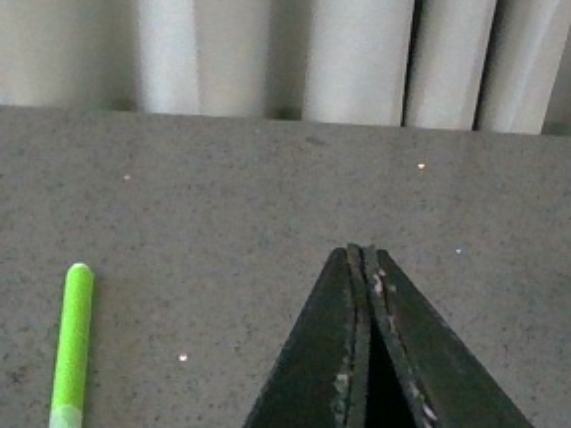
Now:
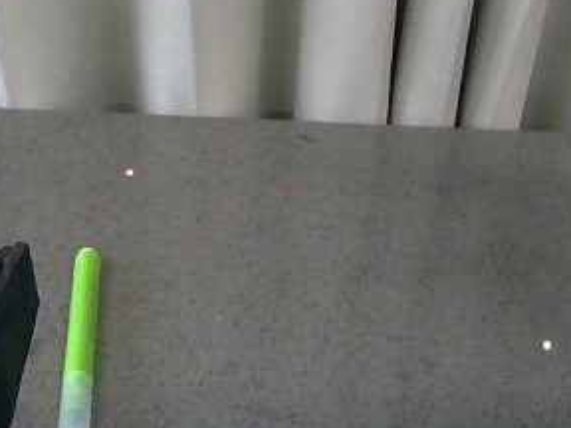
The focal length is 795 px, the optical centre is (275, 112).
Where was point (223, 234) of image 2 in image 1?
[225, 248]
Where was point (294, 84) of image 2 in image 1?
[303, 80]
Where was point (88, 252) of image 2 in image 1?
[80, 268]
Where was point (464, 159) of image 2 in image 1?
[484, 166]
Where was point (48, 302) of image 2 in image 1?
[36, 322]
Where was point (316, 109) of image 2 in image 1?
[326, 108]
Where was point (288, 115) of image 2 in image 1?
[296, 115]
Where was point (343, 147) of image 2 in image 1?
[355, 151]
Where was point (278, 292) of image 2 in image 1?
[284, 314]
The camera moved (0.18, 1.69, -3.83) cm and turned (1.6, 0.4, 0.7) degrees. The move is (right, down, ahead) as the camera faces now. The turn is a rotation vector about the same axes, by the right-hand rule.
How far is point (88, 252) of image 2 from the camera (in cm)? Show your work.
In image 1: (80, 268)
Lens distortion: small
Without the rotation = (80, 268) rotated by (-1.6, -0.4, -0.7) degrees = (75, 294)
Parallax in y = 294 - 252 = 42 px
Pixels from centre = 294 - 112 = 182 px
Depth = (focal length × move down - pixels from centre × move ahead) / parallax = (795 × 1.69 - 182 × (-3.83)) / 42 = (1343.55 - (-697.06)) / 42 = 2040.61 / 42 = 48.6 cm
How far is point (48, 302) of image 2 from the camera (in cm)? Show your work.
In image 1: (36, 322)
Lens distortion: small
Without the rotation = (36, 322) rotated by (-1.6, -0.4, -0.7) degrees = (31, 349)
Parallax in y = 349 - 302 = 47 px
Pixels from centre = 349 - 112 = 237 px
Depth = (focal length × move down - pixels from centre × move ahead) / parallax = (795 × 1.69 - 237 × (-3.83)) / 47 = (1343.55 - (-907.71)) / 47 = 2251.26 / 47 = 47.9 cm
